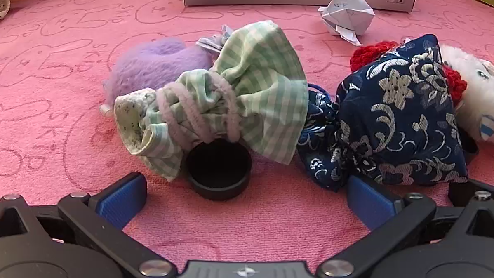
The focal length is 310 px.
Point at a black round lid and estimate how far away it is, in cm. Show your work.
Location: (218, 173)
Edges: (191, 184), (249, 154)
Apparent size = √((249 - 191)² + (184 - 154)²) = 65 px
Physical size ≈ 3.4 cm
Distance from the camera = focal length × physical size / apparent size = 310 × 3.4 / 65 = 16.2 cm
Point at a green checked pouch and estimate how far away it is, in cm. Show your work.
Location: (222, 109)
Edges: (145, 164), (303, 70)
Apparent size = √((303 - 145)² + (164 - 70)²) = 184 px
Physical size ≈ 9.2 cm
Distance from the camera = focal length × physical size / apparent size = 310 × 9.2 / 184 = 15.5 cm
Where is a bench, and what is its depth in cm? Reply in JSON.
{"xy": [41, 76], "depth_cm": 23.9}
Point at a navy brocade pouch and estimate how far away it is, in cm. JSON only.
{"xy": [392, 114], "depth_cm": 13.9}
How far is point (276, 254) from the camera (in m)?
0.128
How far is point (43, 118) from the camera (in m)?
0.194
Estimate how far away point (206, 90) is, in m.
0.149
